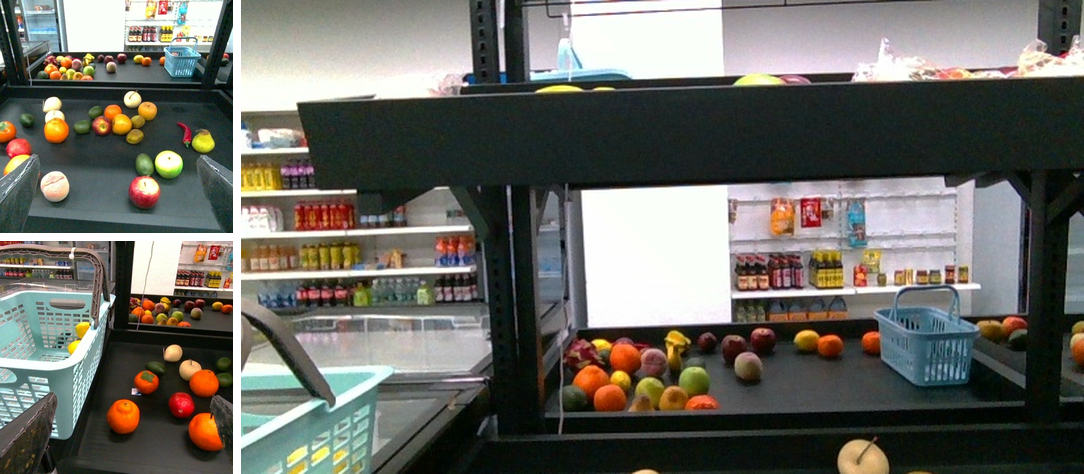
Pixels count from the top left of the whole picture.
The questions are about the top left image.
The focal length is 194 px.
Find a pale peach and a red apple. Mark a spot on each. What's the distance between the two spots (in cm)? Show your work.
Pale peach: pixel (54, 186), depth ≈ 51.0 cm
Red apple: pixel (144, 191), depth ≈ 48.9 cm
Offset across the image ≈ 23.3 cm
Depth offset = 51.0 - 48.9 = 2.1 cm
Total distance = √(offset across the image² + depth offset²) = √(23.3² + 2.1²) = 23.4 cm
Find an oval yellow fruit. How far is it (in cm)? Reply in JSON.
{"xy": [121, 124], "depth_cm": 78.9}
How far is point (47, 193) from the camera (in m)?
0.504
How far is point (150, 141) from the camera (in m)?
0.768
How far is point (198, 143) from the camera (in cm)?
70.1
